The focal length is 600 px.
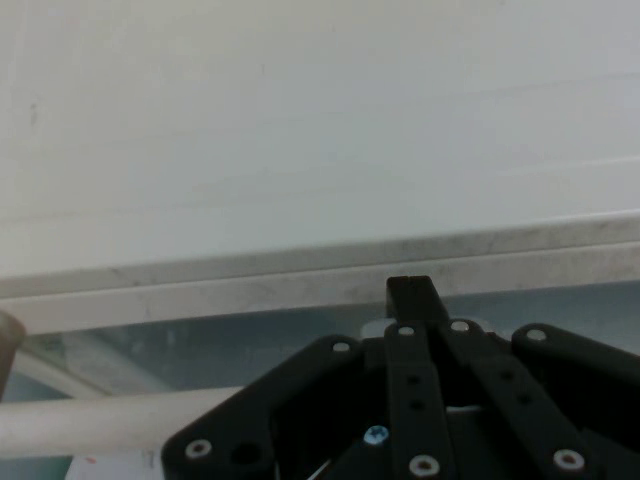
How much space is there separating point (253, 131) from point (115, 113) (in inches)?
2.23

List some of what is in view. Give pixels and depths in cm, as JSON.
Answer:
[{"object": "handle", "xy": [100, 425], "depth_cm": 19.6}]

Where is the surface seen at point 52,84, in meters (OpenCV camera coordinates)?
(-0.108, -0.063, 0.246)

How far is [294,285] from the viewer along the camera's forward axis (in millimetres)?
216

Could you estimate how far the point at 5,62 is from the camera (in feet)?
0.842

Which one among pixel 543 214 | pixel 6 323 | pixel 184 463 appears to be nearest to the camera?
pixel 184 463

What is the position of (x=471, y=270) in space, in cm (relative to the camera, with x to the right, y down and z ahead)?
(5.2, 1.1, 20.9)

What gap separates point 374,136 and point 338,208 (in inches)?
1.22

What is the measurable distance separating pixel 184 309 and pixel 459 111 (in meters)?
0.124

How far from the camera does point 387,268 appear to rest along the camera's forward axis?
0.679 ft

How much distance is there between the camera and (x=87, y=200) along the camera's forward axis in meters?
0.216

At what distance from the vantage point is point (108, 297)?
0.220m

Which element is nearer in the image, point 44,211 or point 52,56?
point 44,211

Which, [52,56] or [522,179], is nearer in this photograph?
[522,179]

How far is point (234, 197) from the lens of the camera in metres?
0.208

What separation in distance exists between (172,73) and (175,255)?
8.1 cm

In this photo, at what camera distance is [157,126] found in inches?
8.96

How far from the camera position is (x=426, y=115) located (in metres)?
0.212
